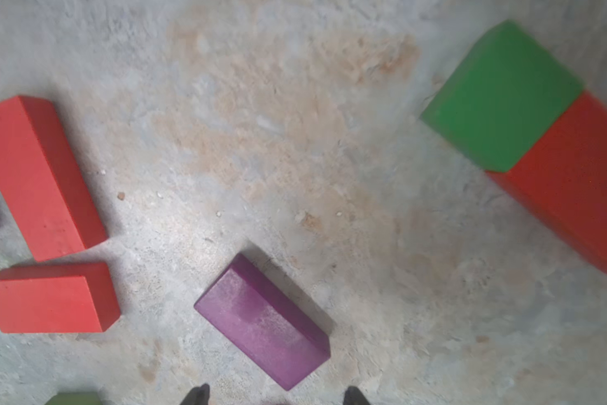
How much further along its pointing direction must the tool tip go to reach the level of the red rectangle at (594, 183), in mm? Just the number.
28
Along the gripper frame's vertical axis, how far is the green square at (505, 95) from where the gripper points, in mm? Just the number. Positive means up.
86
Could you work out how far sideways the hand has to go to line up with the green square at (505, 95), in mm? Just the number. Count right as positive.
72
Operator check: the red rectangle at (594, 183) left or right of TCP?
right
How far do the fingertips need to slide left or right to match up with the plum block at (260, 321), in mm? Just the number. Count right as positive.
-7
